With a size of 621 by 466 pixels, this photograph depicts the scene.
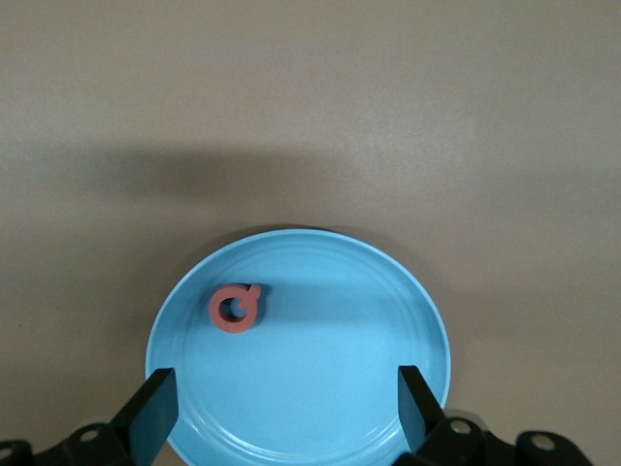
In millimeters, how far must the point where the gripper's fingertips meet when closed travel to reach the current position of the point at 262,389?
114

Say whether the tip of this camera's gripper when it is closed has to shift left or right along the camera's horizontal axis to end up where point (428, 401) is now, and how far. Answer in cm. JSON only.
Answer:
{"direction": "right", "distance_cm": 4.8}

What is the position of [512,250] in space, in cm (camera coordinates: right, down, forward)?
(13.7, 1.1, 25.5)

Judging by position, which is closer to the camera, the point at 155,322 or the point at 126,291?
the point at 155,322

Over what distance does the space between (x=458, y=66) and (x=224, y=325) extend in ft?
0.728

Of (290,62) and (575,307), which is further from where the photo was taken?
(575,307)

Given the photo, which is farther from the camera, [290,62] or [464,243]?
[464,243]

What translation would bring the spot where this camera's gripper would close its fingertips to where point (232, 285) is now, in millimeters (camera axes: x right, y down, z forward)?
(-41, -27, 80)

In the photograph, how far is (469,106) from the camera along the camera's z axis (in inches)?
9.33

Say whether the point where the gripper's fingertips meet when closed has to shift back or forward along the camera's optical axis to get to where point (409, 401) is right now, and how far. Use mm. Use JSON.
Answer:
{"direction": "back", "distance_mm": 34}

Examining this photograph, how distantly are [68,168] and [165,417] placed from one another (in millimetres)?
179

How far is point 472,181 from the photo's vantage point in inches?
9.68

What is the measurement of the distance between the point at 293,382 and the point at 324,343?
0.036 metres

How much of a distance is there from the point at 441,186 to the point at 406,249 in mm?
47

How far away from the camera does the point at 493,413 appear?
278 mm

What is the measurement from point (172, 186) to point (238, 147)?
0.050 metres

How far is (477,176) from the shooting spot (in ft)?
0.805

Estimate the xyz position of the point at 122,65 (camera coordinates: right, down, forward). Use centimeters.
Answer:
(-11.5, -10.3, 22.6)

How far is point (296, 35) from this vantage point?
226 mm

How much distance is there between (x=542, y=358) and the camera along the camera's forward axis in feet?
0.890

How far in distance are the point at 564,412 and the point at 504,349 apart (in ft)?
0.239

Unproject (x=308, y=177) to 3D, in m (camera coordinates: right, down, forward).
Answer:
(-0.003, -0.037, 0.242)

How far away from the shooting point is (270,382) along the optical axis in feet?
0.863

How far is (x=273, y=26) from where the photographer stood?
225 mm

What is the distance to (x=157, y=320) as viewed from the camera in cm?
22.9
